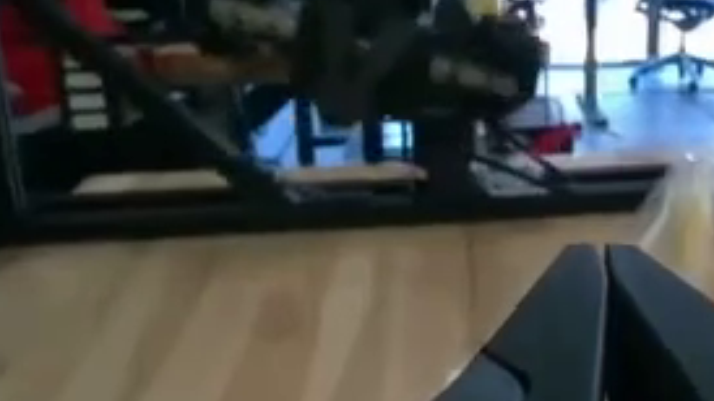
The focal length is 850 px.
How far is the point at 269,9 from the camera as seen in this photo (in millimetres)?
479

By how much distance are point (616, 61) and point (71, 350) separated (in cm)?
410.2

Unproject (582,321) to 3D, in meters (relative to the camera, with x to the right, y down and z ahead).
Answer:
(0.021, 0.012, 0.079)

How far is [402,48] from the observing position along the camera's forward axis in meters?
0.45

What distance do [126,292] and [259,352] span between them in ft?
0.47

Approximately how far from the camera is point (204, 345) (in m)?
0.55

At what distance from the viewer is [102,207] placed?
0.77 metres

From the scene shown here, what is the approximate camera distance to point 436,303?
570 mm

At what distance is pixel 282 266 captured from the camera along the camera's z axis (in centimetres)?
65.2

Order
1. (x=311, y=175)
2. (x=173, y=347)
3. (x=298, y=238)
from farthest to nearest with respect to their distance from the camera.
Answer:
(x=311, y=175), (x=298, y=238), (x=173, y=347)

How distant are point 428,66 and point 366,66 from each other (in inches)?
1.84

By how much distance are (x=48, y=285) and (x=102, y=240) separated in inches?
3.18

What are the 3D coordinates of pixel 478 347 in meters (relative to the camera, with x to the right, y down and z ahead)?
(0.073, 0.087, 0.508)

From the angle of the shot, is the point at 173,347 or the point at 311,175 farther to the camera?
the point at 311,175

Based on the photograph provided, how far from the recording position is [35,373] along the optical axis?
0.54m

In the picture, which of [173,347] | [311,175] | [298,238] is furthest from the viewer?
[311,175]

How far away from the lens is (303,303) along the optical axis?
58.7cm

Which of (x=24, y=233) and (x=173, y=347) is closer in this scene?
(x=173, y=347)

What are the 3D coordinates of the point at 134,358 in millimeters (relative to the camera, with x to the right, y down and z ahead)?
(-126, 92, 543)

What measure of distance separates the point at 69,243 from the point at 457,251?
12.19 inches

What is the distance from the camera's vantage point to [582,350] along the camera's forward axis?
0.07 m

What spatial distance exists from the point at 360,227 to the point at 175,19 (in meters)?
1.36
